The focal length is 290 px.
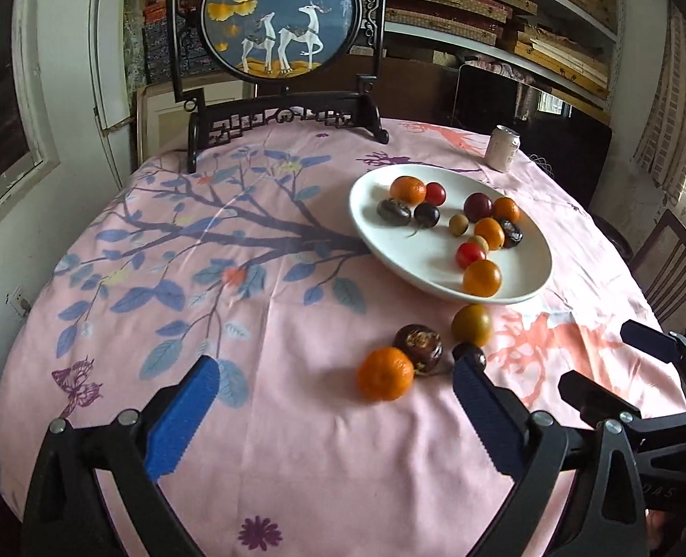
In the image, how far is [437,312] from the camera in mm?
258

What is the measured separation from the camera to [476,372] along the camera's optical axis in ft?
0.320

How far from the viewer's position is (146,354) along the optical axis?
0.198 m

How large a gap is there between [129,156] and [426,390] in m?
1.643

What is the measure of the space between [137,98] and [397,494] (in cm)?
175.0

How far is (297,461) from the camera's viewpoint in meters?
0.162

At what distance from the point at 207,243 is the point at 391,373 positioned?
0.241 metres

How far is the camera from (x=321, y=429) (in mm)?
180

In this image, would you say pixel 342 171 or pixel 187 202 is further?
pixel 342 171

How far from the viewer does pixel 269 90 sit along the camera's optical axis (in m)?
1.034

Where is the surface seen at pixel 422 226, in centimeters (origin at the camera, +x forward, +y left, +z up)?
(33.5, -9.5, 6.2)

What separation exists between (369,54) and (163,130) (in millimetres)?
1017

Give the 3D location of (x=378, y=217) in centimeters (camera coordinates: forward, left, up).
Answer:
(33.6, -4.2, 7.2)

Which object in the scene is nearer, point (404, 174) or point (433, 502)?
point (433, 502)

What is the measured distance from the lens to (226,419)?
17.5 cm

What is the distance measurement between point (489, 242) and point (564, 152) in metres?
1.367

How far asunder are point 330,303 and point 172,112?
1359mm

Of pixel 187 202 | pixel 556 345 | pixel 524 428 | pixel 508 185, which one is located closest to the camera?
pixel 524 428

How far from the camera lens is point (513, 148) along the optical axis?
0.473 meters

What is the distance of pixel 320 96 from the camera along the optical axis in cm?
49.1

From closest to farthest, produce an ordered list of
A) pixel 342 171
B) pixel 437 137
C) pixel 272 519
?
1. pixel 272 519
2. pixel 342 171
3. pixel 437 137

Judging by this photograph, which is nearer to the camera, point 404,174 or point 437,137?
point 404,174

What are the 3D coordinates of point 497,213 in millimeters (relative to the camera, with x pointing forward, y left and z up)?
(340, -206, 85)
